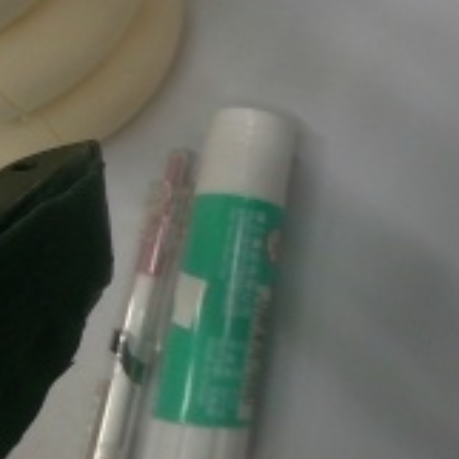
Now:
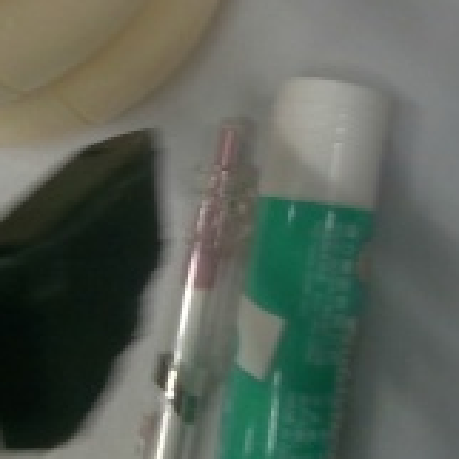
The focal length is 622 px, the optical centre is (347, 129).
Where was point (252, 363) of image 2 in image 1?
[182, 317]
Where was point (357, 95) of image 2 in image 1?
[268, 119]
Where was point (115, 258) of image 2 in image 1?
on the gripper
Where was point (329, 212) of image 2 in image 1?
[243, 201]
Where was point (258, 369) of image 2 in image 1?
[186, 320]
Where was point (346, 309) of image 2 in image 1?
[256, 276]
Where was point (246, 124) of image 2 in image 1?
[191, 152]
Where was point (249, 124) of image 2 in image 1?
[193, 152]
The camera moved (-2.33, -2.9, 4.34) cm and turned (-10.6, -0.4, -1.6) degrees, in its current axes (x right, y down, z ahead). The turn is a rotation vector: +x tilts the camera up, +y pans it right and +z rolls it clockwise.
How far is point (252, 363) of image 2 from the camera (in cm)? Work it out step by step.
In image 1: (182, 317)
Lens distortion: small
Corrected for the turn = (182, 317) rotated by (10.6, 0.4, 1.6) degrees = (189, 192)
Parallax in y = 192 - 363 = -171 px
Pixels from centre = 192 - 129 = 63 px
Depth = (focal length * move down - pixels from centre * move ahead) / parallax = (622 * (-2.9) - 63 * 4.34) / (-171) = (-1803.8 - 273.42) / (-171) = -2077.22 / (-171) = 12.1 cm
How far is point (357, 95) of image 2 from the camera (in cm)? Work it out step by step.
In image 1: (268, 119)
Lens distortion: small
Corrected for the turn = (268, 119) rotated by (10.6, 0.4, 1.6) degrees = (273, 0)
Parallax in y = 0 - 95 = -95 px
Pixels from centre = 0 - 129 = -129 px
Depth = (focal length * move down - pixels from centre * move ahead) / parallax = (622 * (-2.9) - (-129) * 4.34) / (-95) = (-1803.8 - (-559.86)) / (-95) = -1243.94 / (-95) = 13.1 cm
